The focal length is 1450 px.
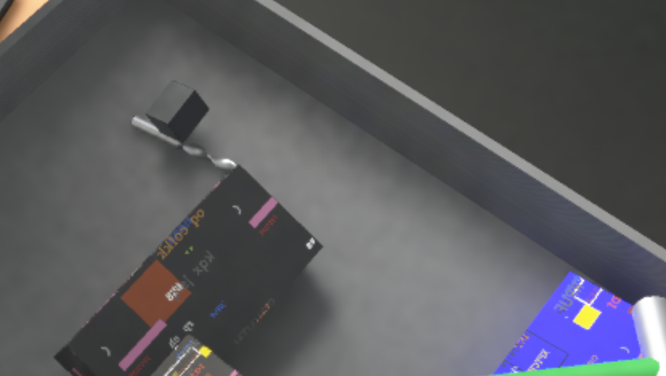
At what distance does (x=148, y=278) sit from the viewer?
3.165ft

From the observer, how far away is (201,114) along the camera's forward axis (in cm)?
108.1

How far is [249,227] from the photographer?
3.292ft

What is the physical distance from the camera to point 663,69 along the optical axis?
1303mm

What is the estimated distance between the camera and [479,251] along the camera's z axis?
1.073m

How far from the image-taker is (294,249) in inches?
39.82

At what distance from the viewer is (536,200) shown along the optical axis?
3.417 feet

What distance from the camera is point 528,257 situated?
107.4cm
